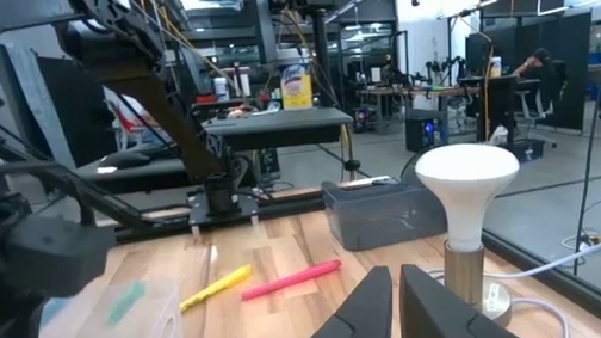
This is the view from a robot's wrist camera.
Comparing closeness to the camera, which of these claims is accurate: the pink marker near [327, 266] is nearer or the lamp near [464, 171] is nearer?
The lamp is nearer
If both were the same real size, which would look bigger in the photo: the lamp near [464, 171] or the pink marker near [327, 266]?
The lamp
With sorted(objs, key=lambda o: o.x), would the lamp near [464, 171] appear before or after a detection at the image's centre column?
After
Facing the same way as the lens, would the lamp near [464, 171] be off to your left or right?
Right
